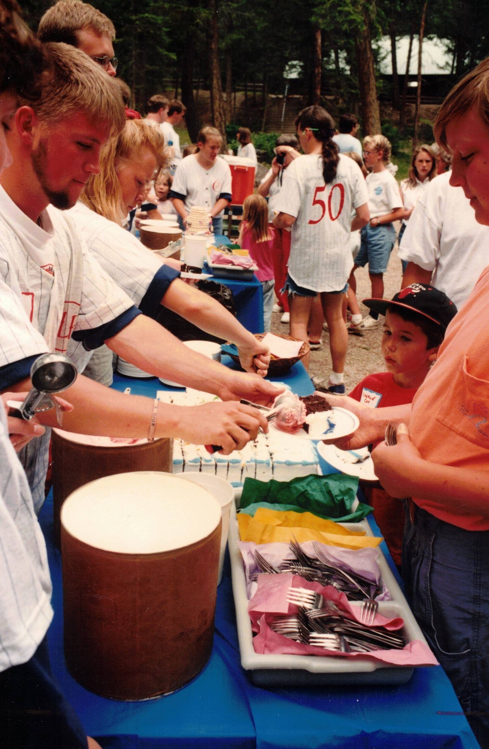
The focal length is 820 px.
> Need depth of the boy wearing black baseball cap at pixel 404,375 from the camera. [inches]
93.0 in.
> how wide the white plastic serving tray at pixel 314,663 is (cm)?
30.3 cm.
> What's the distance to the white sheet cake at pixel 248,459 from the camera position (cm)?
190.7 cm.
